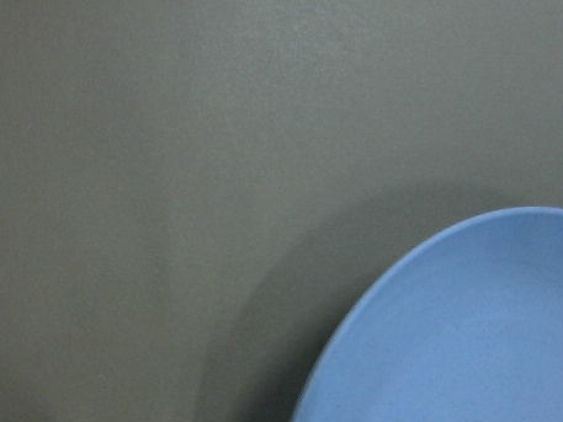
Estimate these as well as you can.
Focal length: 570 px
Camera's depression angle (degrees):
63
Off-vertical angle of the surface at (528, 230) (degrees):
39
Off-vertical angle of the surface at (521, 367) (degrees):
89
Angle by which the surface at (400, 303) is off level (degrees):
29
